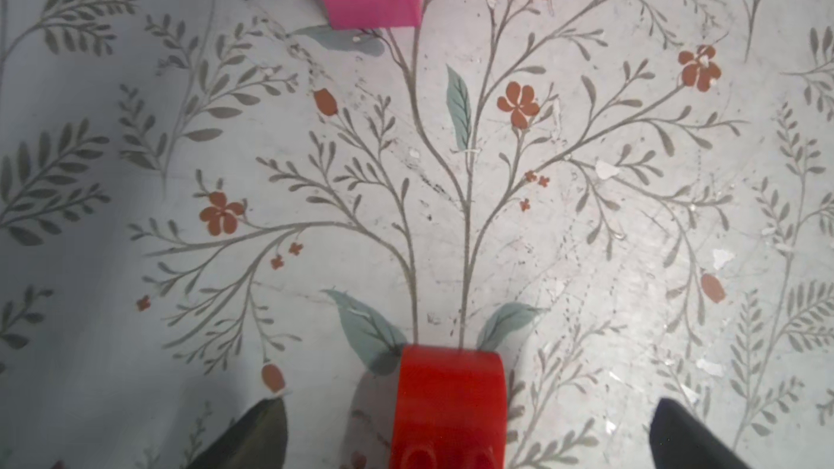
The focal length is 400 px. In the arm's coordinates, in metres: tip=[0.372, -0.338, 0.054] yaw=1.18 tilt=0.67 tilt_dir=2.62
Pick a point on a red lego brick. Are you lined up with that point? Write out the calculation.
Red lego brick: pixel (446, 449)
Where the gripper would land if lowered vertically: (457, 399)
Gap right in the picture ≈ -0.003 m
Gap up in the picture ≈ -0.011 m
Picture right, in the arm's axes = (cos(yaw), sin(yaw)) = (cos(1.18), sin(1.18)) = (0.381, 0.925)
Picture up, in the arm's axes = (-sin(yaw), cos(yaw)) = (-0.925, 0.381)
Move = gap right × picture right + gap up × picture up = -0.003 × (0.381, 0.925) + (-0.011) × (-0.925, 0.381) = (0.009, -0.007) m
Goal = tip + move = (0.372, -0.338) + (0.009, -0.007) = (0.381, -0.345) m
Distance to move = √(0.009² + (-0.007)²) = 0.011 m
Lined up (within 0.02 m)? 0.011 < 0.02, so yes
